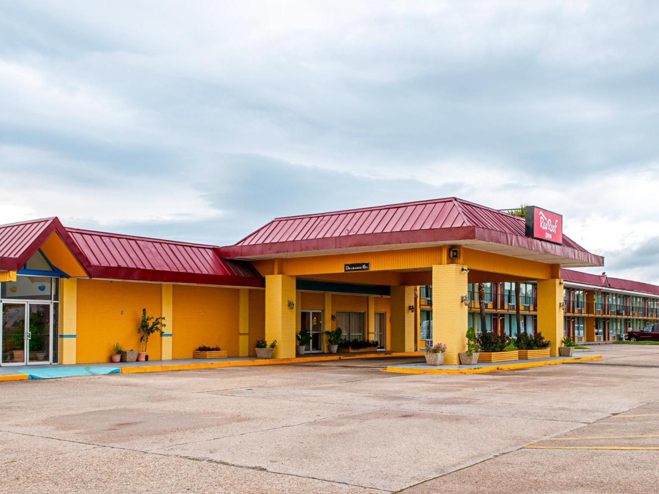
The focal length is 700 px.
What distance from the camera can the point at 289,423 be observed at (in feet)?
35.5

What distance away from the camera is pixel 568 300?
189 ft

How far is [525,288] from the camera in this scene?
180ft

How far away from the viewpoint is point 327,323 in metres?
33.4

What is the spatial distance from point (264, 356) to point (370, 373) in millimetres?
6971

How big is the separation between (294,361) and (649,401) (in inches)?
636

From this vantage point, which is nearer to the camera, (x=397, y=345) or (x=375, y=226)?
(x=375, y=226)

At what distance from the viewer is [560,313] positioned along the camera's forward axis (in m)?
31.2

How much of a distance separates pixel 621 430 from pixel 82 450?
24.0 feet

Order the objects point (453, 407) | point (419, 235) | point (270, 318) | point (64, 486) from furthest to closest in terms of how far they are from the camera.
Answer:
point (270, 318) → point (419, 235) → point (453, 407) → point (64, 486)

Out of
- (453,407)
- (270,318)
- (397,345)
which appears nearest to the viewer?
(453,407)

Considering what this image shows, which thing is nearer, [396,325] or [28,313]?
[28,313]

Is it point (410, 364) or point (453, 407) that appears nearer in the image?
point (453, 407)

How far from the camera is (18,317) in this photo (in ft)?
74.5

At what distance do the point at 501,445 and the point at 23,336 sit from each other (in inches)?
721

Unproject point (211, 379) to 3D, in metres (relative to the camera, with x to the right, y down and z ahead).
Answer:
(-3.21, 3.62, 19.16)

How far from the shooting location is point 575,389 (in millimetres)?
16025

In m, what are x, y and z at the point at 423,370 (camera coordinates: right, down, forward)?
(2.89, 3.79, 21.47)

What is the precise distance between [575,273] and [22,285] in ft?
142

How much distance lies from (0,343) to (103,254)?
4.31 m

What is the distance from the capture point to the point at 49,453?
848 centimetres

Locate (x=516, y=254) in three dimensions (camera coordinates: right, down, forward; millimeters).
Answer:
(7264, 297, 27127)

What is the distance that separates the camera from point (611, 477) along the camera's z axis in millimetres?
6962
